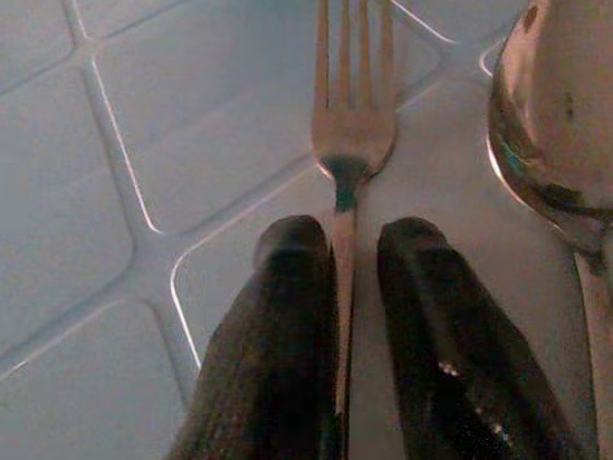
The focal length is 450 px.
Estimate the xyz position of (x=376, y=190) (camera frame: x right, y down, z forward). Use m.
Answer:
(0.017, -0.010, 0.109)

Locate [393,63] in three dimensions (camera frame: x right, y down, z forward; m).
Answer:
(0.025, -0.049, 0.130)

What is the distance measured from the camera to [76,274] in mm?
110

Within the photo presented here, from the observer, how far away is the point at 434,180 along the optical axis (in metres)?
0.108

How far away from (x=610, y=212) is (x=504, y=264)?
0.025m

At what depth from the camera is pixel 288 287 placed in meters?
0.073

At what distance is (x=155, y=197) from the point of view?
0.119 metres

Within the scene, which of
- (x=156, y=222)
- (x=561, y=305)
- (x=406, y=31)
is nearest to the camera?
(x=561, y=305)

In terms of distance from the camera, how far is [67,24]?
17.5 cm

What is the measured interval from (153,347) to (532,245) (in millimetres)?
84

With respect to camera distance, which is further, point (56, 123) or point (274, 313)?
point (56, 123)

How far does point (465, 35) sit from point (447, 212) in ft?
0.209

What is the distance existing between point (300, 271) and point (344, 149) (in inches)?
1.90

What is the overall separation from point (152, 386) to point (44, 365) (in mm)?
26

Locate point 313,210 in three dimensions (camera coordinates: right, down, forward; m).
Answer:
(0.002, -0.005, 0.108)

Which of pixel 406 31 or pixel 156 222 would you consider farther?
pixel 406 31

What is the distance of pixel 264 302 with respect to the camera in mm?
70

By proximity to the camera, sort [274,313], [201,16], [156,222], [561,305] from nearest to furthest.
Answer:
[274,313] → [561,305] → [156,222] → [201,16]

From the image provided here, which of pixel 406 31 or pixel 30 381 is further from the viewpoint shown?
pixel 406 31

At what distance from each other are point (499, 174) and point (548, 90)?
2.1 centimetres

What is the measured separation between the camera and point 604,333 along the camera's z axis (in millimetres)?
85

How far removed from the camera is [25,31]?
0.177 metres

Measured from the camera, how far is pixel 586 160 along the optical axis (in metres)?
0.095
